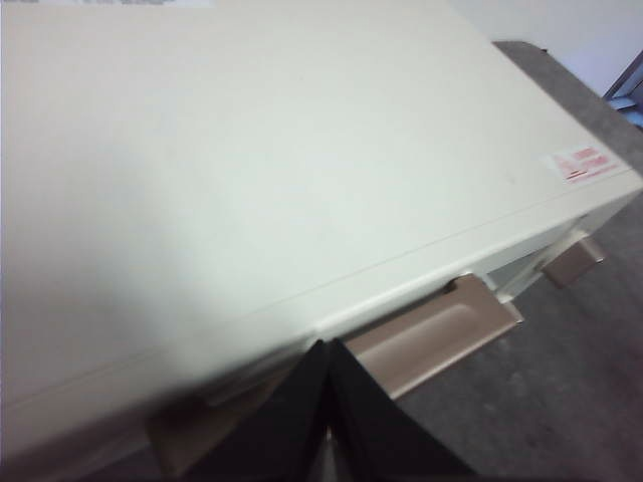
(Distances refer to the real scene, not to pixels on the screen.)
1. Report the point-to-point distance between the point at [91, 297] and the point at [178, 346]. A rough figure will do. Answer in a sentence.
The estimated distance from the point at [178, 346] to the point at [91, 297] is 3 cm.
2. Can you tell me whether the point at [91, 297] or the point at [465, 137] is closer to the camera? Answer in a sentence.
Looking at the point at [91, 297] and the point at [465, 137], the camera sits closer to the point at [91, 297].
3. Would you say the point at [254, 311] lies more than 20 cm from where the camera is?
No.
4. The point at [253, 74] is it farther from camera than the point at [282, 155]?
Yes.
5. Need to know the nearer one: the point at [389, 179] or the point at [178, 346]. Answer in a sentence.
The nearer to the camera, of the point at [389, 179] and the point at [178, 346], is the point at [178, 346].
